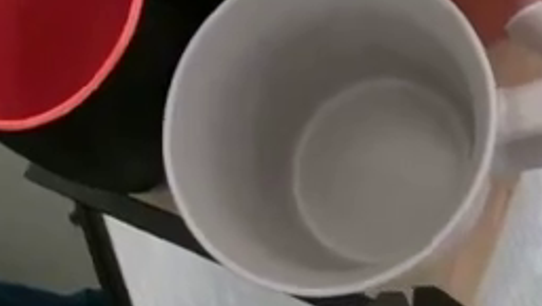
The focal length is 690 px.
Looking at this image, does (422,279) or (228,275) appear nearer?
(422,279)

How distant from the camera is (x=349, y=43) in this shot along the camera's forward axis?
25.2 cm

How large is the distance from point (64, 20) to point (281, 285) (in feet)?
0.480

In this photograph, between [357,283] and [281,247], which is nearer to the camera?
[357,283]

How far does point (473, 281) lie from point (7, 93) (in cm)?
18.7

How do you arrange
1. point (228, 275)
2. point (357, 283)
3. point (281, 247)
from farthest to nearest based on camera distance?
point (228, 275) > point (281, 247) > point (357, 283)

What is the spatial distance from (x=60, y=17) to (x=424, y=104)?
0.147 m

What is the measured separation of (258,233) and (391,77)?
0.087 metres

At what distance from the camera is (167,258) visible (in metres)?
0.488

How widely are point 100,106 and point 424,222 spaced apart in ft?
0.427

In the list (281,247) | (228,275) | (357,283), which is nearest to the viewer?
(357,283)

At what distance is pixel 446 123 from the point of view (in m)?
0.271

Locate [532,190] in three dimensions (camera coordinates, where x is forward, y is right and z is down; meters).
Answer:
(0.397, 0.158, 0.023)

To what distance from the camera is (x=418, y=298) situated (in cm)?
9.7

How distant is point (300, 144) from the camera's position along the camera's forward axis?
0.289m

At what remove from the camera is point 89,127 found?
0.776ft

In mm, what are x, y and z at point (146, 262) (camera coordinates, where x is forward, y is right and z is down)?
(495, -88, 79)

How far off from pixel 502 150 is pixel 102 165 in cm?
14.9

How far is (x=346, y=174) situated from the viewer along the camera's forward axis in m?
0.284

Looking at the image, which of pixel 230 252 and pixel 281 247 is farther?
pixel 281 247

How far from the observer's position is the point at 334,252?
0.275 metres

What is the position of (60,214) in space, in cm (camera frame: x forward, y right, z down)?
(145.2, -43.2, 12.9)

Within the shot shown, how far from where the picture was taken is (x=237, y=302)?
461 mm
